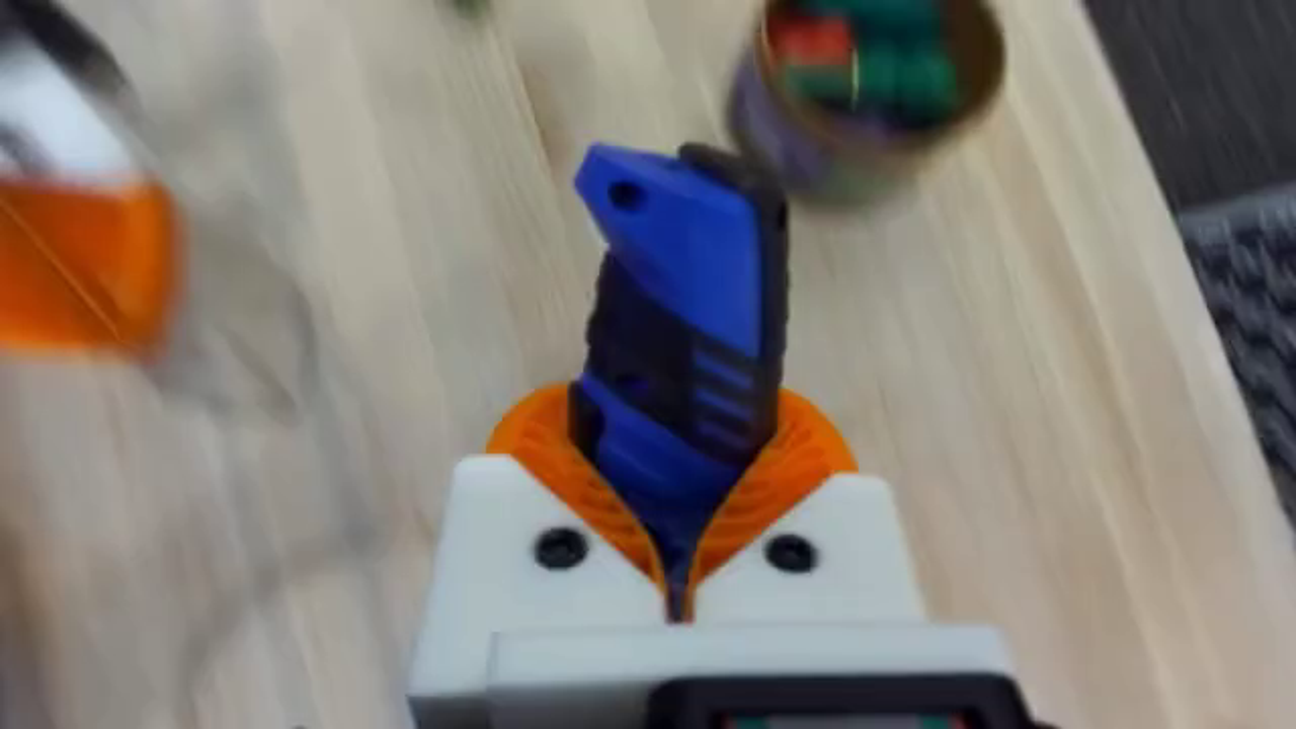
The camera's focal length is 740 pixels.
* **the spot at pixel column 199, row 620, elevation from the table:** 0.000 m
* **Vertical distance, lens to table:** 0.426 m
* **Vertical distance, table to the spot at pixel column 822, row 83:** 0.083 m
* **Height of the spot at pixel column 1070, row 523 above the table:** 0.000 m
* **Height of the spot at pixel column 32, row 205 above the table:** 0.184 m
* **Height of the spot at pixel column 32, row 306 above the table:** 0.176 m
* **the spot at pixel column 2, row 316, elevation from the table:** 0.175 m
